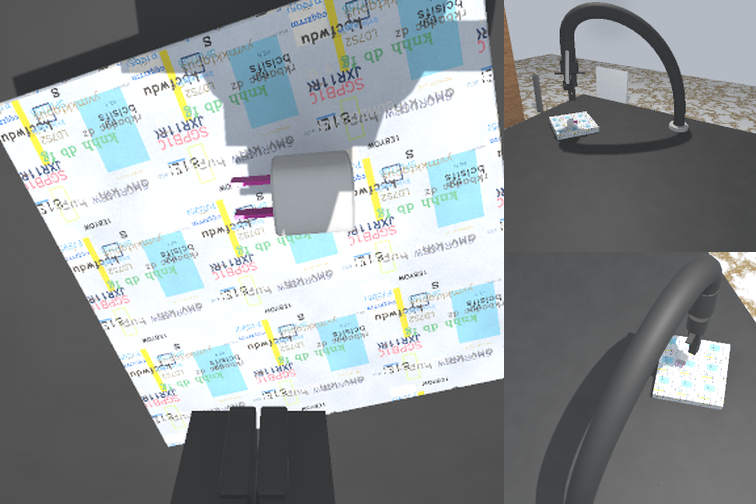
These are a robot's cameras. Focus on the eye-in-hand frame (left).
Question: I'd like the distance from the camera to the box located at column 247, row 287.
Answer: 0.222 metres

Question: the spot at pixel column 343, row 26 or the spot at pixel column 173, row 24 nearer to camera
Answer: the spot at pixel column 343, row 26

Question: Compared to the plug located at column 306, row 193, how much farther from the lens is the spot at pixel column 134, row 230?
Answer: 0.042 metres

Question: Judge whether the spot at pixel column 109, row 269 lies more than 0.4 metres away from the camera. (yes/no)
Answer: no

